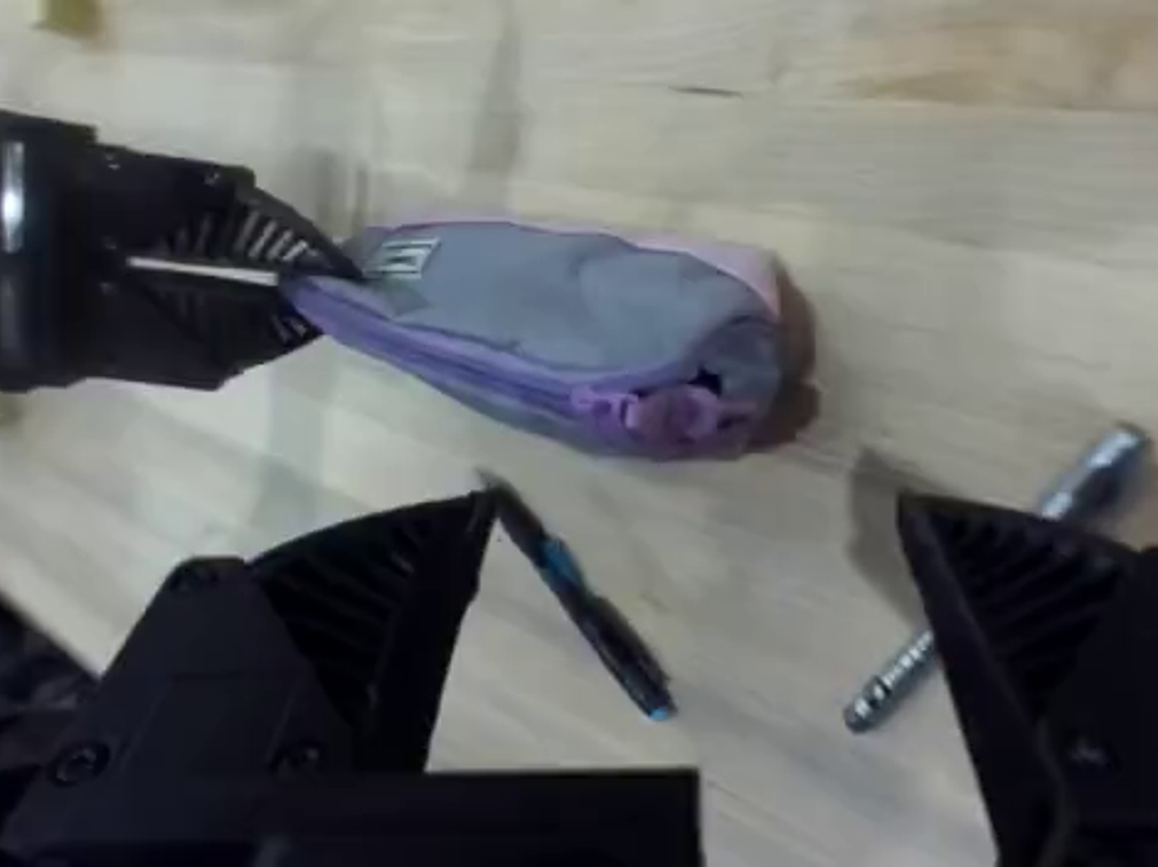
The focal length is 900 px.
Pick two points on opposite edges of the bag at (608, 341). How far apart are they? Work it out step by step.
Actual size ≈ 18.6 cm
Opposite edges: (301, 310), (782, 359)
Size in pixels = √((782 - 301)² + (359 - 310)²) = 483 px
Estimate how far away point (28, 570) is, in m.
0.75
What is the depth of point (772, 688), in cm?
35.3
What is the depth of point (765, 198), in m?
0.35
